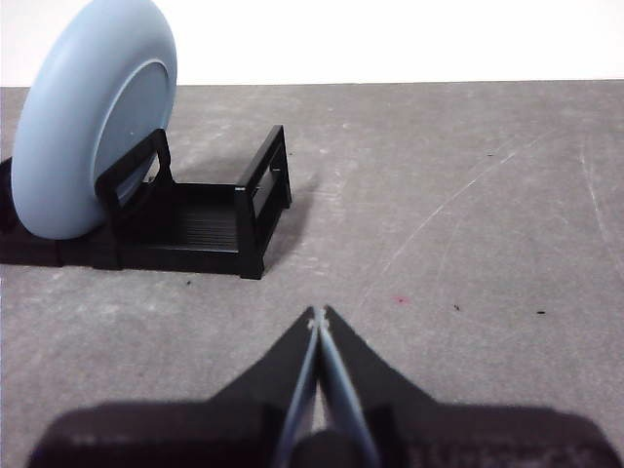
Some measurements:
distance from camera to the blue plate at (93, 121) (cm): 27.5
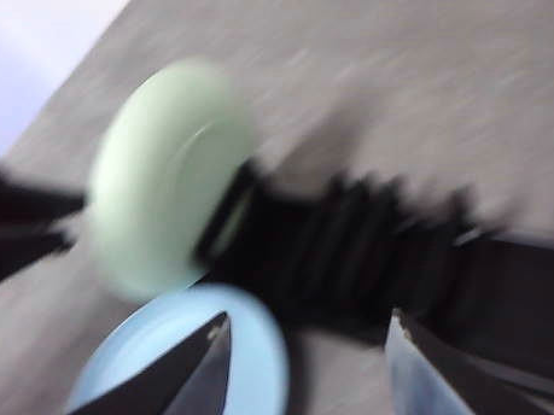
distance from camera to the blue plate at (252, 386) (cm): 42.6
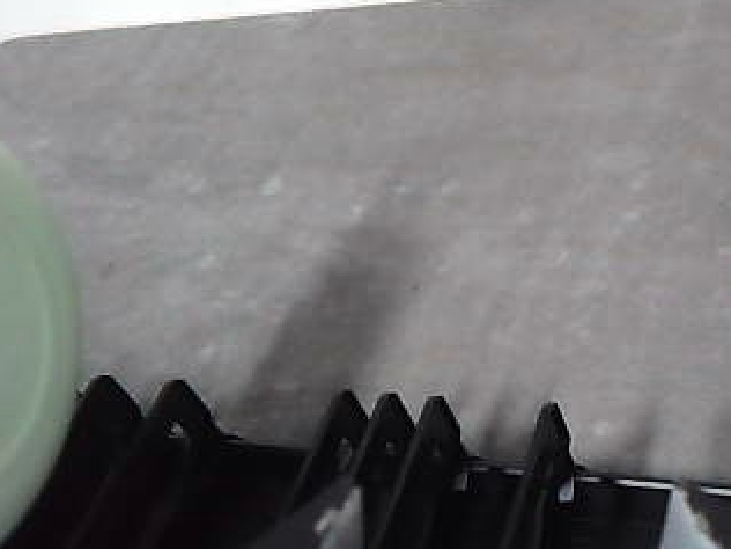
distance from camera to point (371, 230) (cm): 64.5
